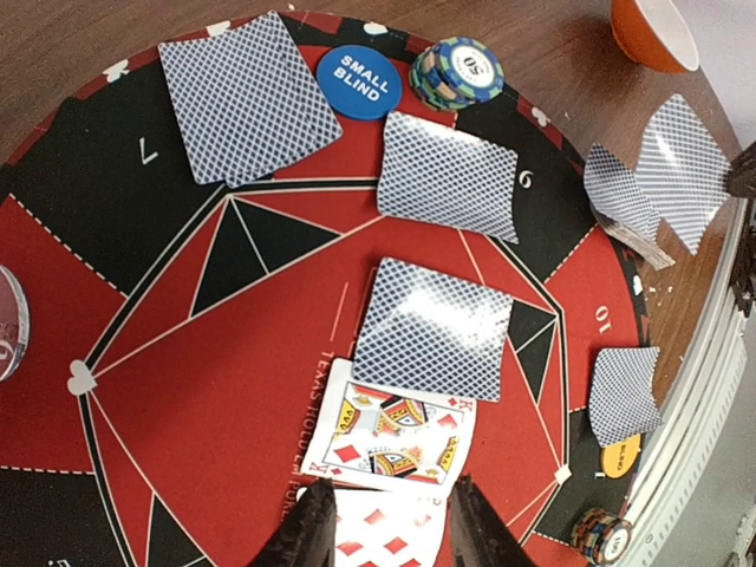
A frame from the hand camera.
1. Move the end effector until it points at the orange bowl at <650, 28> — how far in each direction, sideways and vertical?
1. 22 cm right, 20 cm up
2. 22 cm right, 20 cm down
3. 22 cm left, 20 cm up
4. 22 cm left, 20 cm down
1.
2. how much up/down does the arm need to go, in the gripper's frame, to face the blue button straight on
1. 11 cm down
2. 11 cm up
2.
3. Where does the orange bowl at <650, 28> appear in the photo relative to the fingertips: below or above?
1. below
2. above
2.
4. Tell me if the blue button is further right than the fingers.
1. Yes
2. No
2.
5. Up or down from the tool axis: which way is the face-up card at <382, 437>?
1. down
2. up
1.
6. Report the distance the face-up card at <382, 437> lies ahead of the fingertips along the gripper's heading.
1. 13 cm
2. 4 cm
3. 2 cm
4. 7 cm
4.
